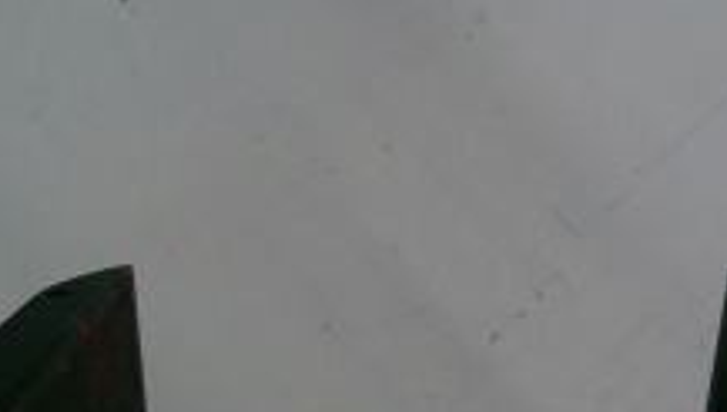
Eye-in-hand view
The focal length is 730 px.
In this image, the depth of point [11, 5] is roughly 28 centimetres.
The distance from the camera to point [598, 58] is 28 centimetres.
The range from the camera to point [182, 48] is 28 centimetres.
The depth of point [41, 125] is 27 centimetres.
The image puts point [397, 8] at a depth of 28 centimetres.
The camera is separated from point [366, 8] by 28 centimetres.
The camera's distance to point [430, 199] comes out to 27 centimetres.
